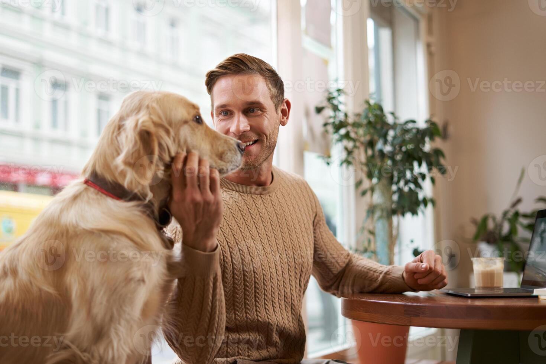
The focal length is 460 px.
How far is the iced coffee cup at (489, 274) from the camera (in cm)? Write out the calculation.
Opposite edges: (473, 272), (503, 272)
Actual size ≈ 10.1 cm
Size in the image = 503 - 473 = 30 px
Depth = focal length × actual size / size in the image = 460 × 10.1 / 30 = 154.9 cm
